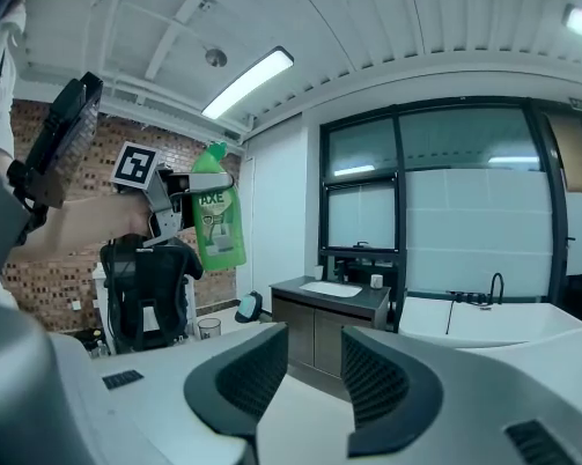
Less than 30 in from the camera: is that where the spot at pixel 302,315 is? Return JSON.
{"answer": false}

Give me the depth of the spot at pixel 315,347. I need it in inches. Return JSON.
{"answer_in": 39.2}

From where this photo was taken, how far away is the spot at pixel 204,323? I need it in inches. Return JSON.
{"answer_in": 61.9}

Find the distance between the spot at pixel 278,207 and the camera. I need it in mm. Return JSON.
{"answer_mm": 2093}

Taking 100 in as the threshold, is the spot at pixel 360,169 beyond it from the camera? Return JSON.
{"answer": false}

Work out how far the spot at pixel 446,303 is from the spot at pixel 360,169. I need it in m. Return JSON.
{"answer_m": 1.607}

